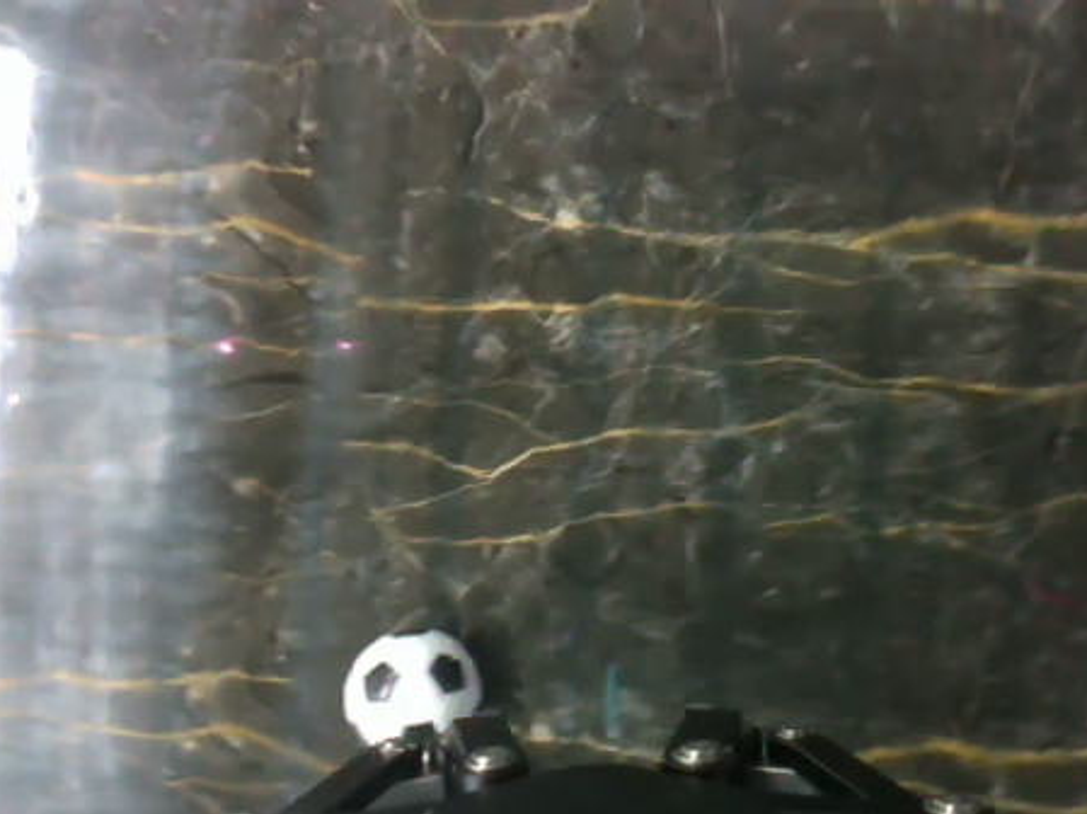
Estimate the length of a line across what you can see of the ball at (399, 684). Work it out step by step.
True size ≈ 3.6 cm
Edge pixels: (343, 697), (476, 668)
Size in the image = √((476 − 343)² + (697 − 668)²) = 136 px
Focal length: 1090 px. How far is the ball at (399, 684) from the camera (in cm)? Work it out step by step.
Depth = focal length × true size / size in the image = 1090 × 3.6 / 136 = 28.9 cm
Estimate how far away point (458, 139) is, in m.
0.311
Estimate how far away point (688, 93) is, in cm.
30.7
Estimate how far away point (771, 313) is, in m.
0.307
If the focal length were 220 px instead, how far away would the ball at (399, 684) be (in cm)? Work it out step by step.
Depth = focal length × true size / size in the image = 220 × 3.6 / 136 = 5.8 cm
